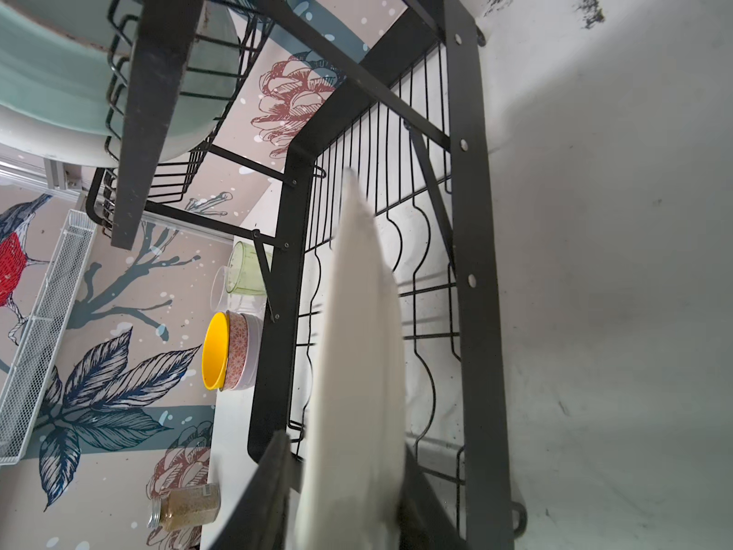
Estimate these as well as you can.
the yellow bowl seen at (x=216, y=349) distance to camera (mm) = 477
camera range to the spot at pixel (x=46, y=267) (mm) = 619
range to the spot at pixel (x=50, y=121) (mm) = 140
